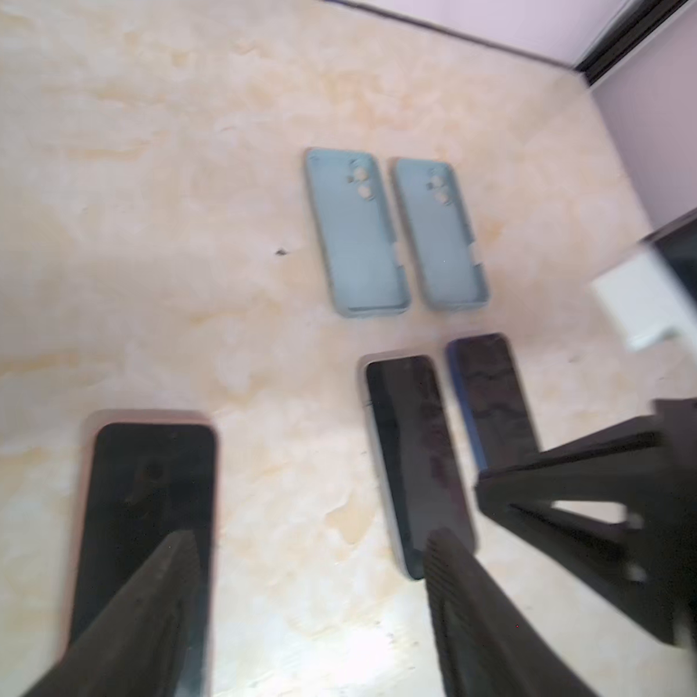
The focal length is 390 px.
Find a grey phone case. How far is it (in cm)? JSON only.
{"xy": [369, 286], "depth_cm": 33.5}
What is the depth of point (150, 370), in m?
0.25
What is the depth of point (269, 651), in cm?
22.9
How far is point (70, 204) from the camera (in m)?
0.26
